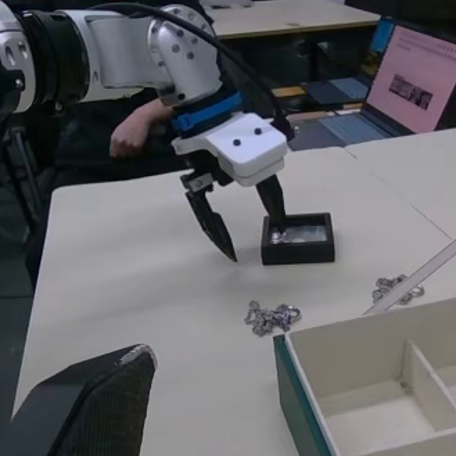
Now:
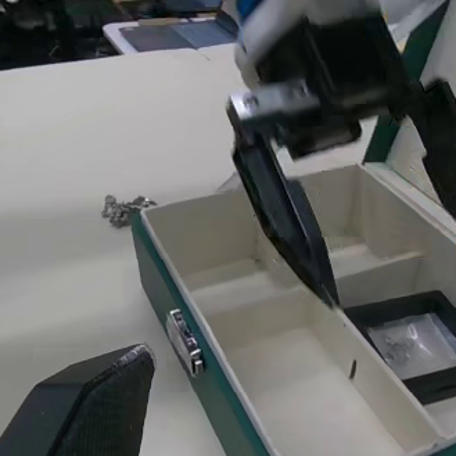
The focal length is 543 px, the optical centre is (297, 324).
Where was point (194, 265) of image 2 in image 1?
[336, 387]
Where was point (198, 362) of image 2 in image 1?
out of view
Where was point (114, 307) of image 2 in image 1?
[251, 426]
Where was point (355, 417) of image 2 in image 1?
out of view
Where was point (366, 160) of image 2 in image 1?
out of view
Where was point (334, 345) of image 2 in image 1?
out of view
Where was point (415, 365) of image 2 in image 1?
out of view
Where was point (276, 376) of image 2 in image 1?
out of view
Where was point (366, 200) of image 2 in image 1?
out of view
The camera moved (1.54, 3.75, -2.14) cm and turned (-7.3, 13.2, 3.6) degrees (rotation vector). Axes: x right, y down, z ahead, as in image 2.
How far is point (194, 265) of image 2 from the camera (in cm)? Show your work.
Same point in image 1: (336, 387)
Lens distortion: small
With the camera's turn undone = (336, 387) rotated by (7.3, -13.2, -3.6) degrees = (212, 319)
Parallax in y = 319 - 265 = 54 px
Pixels from centre = 319 - 324 = -5 px
Depth = (focal length * move down - pixels from centre * move ahead) / parallax = (543 * 3.75 - (-5) * (-2.14)) / 54 = (2036.25 - 10.7) / 54 = 2025.55 / 54 = 37.5 cm
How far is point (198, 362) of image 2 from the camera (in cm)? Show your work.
Same point in image 1: out of view, so can't triangulate
Estimated depth ~ 25.4 cm
